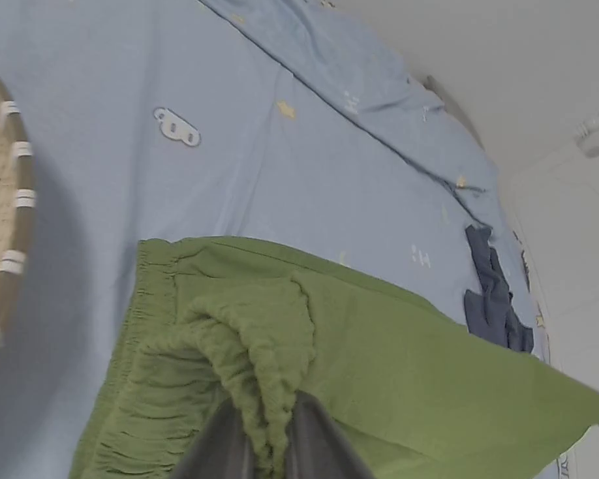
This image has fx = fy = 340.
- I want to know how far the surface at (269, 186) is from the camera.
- about 35.3 centimetres
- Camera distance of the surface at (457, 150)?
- about 78.4 centimetres
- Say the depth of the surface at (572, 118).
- about 112.5 centimetres
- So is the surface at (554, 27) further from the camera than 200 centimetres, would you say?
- no
